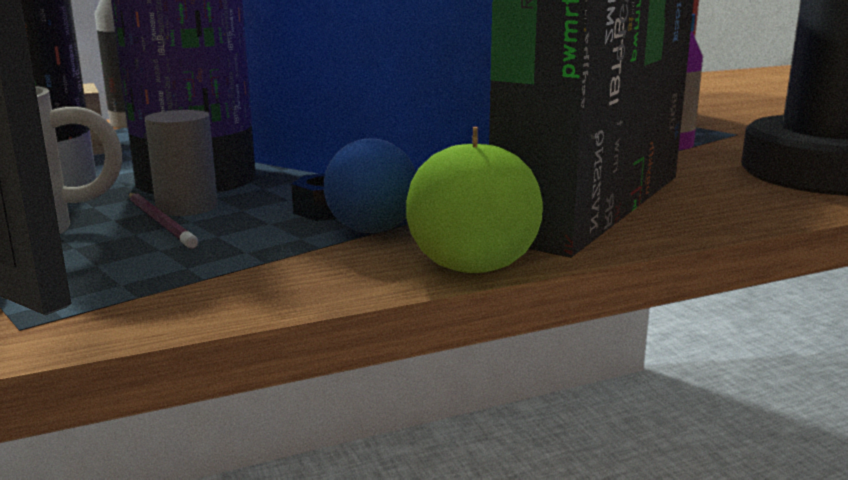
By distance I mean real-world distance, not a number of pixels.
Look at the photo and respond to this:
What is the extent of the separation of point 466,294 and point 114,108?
1.683 feet

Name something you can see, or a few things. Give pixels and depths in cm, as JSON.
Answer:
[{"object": "cylinder", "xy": [181, 162], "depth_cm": 52.0}, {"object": "ball", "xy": [369, 185], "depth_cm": 46.5}]

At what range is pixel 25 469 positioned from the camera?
1185 mm

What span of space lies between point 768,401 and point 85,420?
141.3 centimetres

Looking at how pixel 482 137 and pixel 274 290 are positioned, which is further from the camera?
pixel 482 137

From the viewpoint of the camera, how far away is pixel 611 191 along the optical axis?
49.2cm

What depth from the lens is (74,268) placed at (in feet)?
1.465

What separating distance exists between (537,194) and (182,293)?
188 millimetres

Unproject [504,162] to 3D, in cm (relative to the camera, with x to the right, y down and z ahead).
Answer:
(4.1, -3.9, 41.4)

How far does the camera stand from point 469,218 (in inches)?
15.83

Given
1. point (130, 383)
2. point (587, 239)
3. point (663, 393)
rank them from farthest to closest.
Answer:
point (663, 393) > point (587, 239) > point (130, 383)

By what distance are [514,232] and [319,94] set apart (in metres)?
0.253

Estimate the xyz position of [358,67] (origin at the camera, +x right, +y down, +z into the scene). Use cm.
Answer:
(-4.6, -12.2, 57.8)

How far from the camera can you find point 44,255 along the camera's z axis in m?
0.208

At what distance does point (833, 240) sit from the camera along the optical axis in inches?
19.97

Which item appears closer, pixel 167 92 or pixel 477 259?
pixel 477 259

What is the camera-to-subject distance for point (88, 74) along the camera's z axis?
1055mm

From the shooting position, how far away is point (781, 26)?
4.190 m
